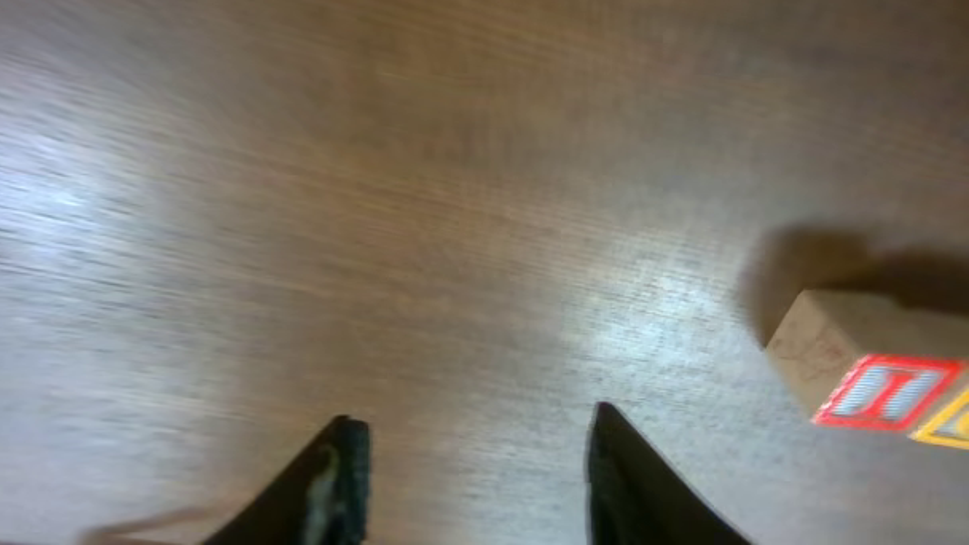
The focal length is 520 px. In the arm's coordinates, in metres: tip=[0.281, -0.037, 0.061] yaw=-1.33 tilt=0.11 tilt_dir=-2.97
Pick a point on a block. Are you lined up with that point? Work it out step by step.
Block: pixel (867, 356)
Where the gripper would land: (458, 241)
Offset right in the picture ≈ 0.114 m
Offset up in the picture ≈ -0.018 m
Picture right, in the arm's axes = (cos(yaw), sin(yaw)) = (cos(-1.33), sin(-1.33)) = (0.238, -0.971)
Picture up, in the arm's axes = (-sin(yaw), cos(yaw)) = (0.971, 0.238)
Move = offset right · picture right + offset up · picture up = 0.114 · (0.238, -0.971) + (-0.018) · (0.971, 0.238) = (0.010, -0.115) m
Goal = tip + move = (0.281, -0.037) + (0.010, -0.115) = (0.291, -0.152) m
Distance to move = √(0.010² + (-0.115)²) = 0.115 m
Lined up (within 0.02 m)? 0.115 ≥ 0.02, so no
